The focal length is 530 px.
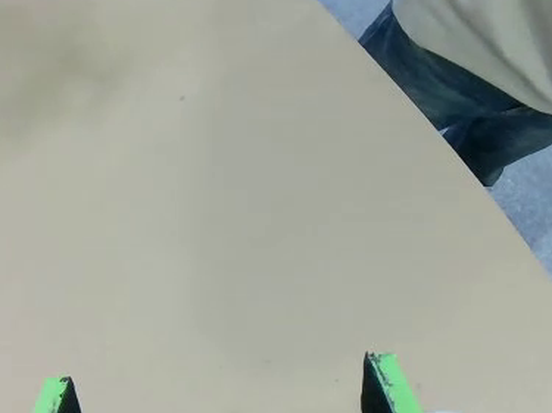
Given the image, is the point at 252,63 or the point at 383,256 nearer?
the point at 383,256

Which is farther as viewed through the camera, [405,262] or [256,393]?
[405,262]

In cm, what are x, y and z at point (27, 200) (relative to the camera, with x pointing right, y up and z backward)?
(-23.2, 0.5, -46.2)

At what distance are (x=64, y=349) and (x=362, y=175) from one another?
310 mm

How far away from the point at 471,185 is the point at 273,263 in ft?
0.67

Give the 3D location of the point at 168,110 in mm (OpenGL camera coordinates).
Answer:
(-101, 91, -494)

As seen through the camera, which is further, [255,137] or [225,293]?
[255,137]

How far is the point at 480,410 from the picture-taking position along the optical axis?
43.3cm

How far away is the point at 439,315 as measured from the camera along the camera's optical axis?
45.5 cm

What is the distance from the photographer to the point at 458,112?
28.44 inches

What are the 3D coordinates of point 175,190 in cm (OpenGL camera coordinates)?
(-8.9, 1.5, -47.3)

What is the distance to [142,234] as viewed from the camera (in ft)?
1.51

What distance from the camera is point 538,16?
48.2 centimetres

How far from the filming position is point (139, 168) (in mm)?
477

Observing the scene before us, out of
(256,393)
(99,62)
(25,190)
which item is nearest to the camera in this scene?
(256,393)

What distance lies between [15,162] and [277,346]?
0.30 meters

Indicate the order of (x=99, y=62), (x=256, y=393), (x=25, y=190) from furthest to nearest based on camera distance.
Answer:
1. (x=99, y=62)
2. (x=25, y=190)
3. (x=256, y=393)

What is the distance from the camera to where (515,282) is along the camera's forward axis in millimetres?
467

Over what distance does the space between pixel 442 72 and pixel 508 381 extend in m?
0.39

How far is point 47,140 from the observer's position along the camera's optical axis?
0.48m

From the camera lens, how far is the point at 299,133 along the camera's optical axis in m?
0.49

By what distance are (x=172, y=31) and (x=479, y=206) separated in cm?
34.9

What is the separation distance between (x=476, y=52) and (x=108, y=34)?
1.349ft
